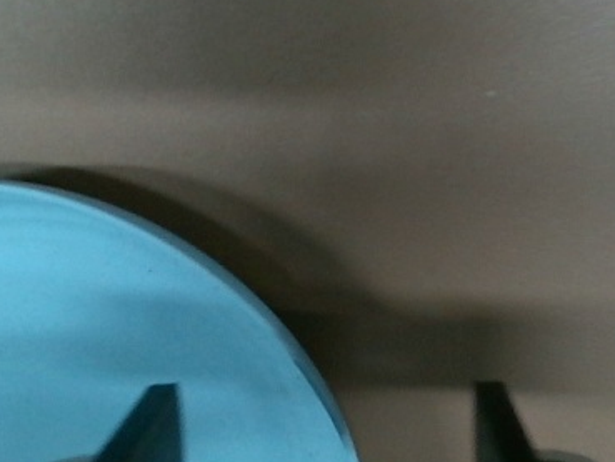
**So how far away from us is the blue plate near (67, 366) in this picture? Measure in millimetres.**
208 mm

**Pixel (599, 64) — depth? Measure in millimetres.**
146 mm

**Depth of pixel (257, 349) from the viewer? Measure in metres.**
0.189 m

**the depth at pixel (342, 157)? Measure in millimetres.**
168 mm

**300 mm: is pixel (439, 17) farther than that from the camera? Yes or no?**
no

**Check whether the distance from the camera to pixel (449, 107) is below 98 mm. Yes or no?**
no

